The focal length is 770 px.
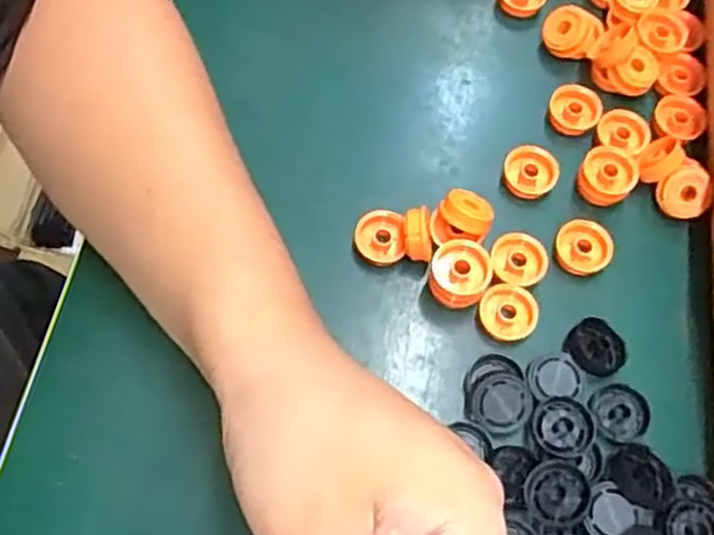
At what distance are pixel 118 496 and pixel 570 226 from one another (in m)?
0.236

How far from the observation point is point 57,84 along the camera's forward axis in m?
0.314

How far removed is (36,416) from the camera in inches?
13.01

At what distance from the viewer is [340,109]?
391mm

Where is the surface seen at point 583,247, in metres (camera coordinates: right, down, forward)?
(0.106, -0.009, 0.361)

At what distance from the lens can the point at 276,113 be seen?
1.287 feet

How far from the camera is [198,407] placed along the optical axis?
33.2 centimetres

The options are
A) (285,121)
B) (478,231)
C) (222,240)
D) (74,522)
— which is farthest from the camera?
(285,121)

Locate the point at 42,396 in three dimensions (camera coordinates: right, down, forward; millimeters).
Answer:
(-135, 55, 333)

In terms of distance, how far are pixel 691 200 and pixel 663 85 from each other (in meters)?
0.068

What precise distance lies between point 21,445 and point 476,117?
10.39 inches

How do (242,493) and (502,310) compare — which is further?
(502,310)

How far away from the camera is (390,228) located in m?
0.360

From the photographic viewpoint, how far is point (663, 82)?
0.393 m

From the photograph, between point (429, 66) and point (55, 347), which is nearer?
point (55, 347)

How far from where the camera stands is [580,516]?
30.8 centimetres

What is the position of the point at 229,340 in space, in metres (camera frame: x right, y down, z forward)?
(-0.042, 0.024, 0.252)

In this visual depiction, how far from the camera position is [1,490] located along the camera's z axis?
1.042ft

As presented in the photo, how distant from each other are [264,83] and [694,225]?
22.4 cm

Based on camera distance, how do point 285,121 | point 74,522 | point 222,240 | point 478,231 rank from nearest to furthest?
point 222,240 → point 74,522 → point 478,231 → point 285,121

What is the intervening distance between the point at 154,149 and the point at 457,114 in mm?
169

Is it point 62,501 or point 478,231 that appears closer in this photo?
point 62,501

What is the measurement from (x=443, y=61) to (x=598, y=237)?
12.5cm
